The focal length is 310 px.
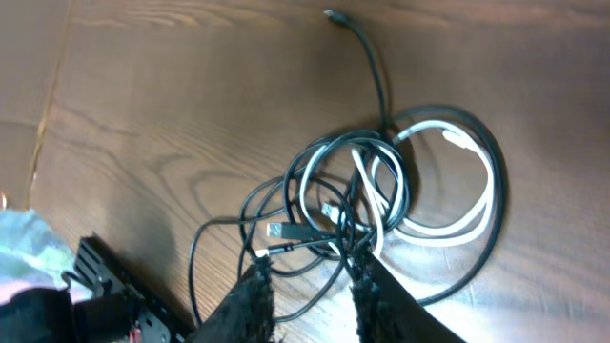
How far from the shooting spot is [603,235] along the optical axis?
0.19 meters

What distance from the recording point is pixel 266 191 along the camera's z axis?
0.34 m

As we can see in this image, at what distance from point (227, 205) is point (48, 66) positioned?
0.67 metres

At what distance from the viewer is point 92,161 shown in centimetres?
58.2

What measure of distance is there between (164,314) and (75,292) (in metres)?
0.22

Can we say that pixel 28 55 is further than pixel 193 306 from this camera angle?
Yes

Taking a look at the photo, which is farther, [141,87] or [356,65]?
[141,87]

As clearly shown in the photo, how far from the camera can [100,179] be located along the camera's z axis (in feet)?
1.83

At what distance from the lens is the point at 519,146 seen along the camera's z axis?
0.22m

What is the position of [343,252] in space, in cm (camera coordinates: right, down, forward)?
(3.5, 7.0, 26.4)

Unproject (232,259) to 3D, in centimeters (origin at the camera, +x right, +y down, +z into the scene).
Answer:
(-8.2, 10.4, 36.0)

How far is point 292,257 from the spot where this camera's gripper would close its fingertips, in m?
0.23

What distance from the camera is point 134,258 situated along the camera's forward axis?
18.63 inches

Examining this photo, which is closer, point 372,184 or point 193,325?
point 372,184

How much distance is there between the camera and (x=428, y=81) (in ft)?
0.84

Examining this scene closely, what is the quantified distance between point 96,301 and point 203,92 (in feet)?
0.98

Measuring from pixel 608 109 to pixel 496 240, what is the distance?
107mm

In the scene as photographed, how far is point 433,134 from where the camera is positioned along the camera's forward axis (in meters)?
0.25

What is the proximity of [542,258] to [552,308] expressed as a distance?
3.1 centimetres

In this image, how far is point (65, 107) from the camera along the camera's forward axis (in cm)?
68.5

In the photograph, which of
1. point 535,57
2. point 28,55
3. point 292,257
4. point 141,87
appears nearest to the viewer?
point 535,57

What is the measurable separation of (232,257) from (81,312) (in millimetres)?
191

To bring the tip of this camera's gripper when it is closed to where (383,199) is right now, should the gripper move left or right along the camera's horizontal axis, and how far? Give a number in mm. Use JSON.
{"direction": "right", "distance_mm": 70}

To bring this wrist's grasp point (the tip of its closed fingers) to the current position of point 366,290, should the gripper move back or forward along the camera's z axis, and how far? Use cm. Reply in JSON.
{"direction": "back", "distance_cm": 2.0}

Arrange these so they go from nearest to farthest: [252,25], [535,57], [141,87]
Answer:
[535,57], [252,25], [141,87]

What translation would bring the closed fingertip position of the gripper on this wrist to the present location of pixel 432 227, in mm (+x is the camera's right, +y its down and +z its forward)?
(103, 10, 149)

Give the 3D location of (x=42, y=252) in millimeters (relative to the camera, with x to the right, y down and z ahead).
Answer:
(-638, 204, 751)
